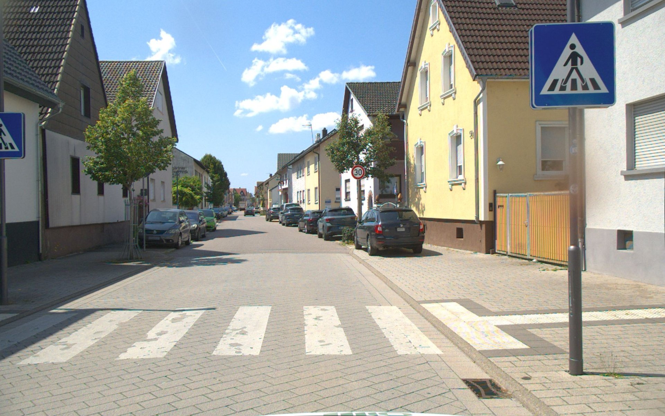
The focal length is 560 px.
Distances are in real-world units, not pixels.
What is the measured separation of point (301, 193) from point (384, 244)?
43.7 metres

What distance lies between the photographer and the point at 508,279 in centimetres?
1156

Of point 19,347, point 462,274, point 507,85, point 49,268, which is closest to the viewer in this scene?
point 19,347

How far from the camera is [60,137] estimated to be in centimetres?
1861

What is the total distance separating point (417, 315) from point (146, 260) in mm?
12232

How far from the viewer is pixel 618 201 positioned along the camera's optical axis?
1140cm

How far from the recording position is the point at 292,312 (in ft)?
27.9

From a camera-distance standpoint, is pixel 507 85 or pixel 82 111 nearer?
pixel 507 85

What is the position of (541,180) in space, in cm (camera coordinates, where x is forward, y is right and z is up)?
(1732, 630, 70)

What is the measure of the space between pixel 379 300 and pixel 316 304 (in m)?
1.13

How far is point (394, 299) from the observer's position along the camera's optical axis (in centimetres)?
983

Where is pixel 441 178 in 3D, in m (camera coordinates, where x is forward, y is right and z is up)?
(20.60, 3.82, 0.91)

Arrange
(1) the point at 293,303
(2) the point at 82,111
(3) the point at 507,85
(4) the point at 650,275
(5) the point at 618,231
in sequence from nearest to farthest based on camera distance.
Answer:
(1) the point at 293,303
(4) the point at 650,275
(5) the point at 618,231
(3) the point at 507,85
(2) the point at 82,111

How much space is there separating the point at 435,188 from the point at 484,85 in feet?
17.3

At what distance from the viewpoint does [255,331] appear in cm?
716

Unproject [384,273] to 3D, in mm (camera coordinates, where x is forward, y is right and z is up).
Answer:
(13375, 1108, -1558)

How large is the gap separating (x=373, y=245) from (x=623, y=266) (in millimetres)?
8132

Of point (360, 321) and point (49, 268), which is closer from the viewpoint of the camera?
point (360, 321)

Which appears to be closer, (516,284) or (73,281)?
(516,284)

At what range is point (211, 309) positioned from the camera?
8.83 meters

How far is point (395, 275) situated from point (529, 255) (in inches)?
177

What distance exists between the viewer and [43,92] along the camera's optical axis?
16.2 metres

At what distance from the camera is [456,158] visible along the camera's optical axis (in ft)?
64.3
